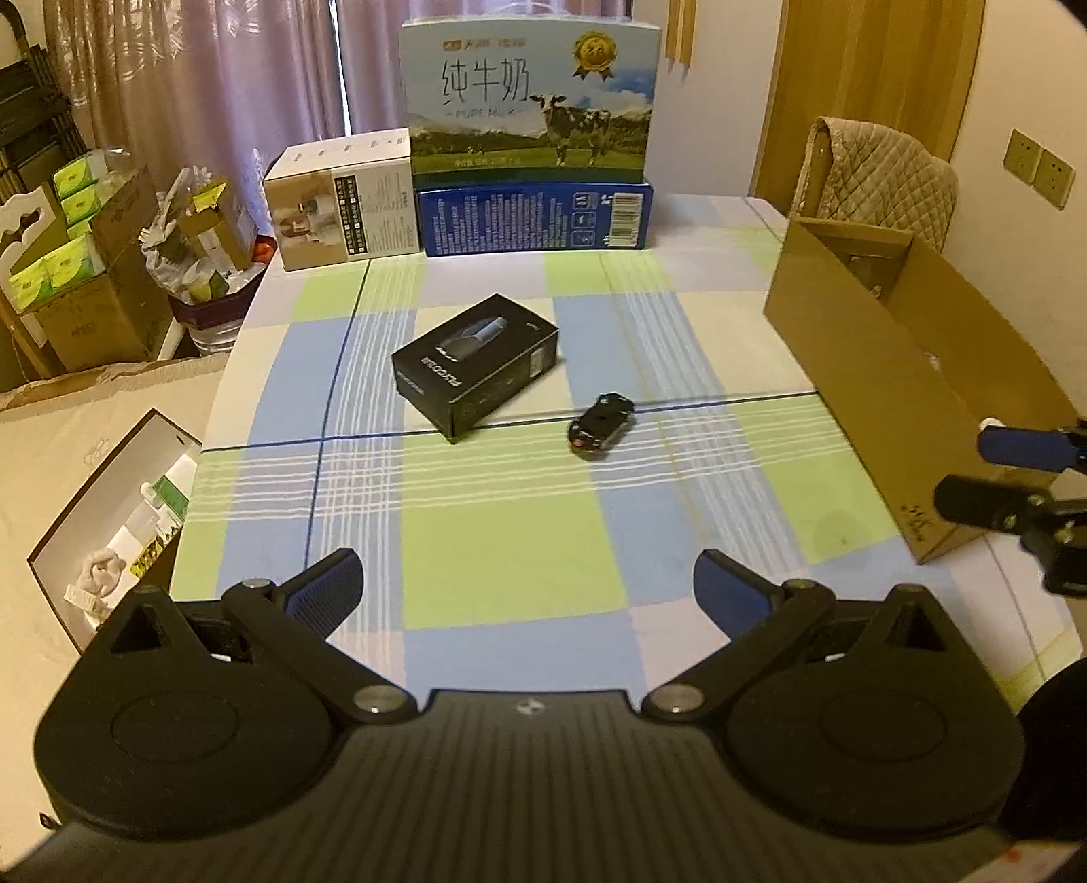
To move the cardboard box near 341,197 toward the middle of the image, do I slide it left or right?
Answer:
right
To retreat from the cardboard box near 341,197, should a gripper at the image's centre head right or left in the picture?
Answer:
right
